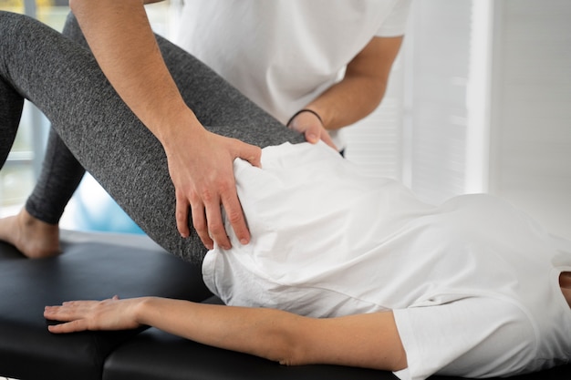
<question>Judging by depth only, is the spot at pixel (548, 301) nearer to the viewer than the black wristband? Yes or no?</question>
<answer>yes</answer>
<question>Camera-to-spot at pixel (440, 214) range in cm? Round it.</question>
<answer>about 159 centimetres</answer>
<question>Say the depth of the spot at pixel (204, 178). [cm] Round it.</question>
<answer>about 162 centimetres</answer>
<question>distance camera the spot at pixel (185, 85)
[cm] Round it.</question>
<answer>about 194 centimetres</answer>
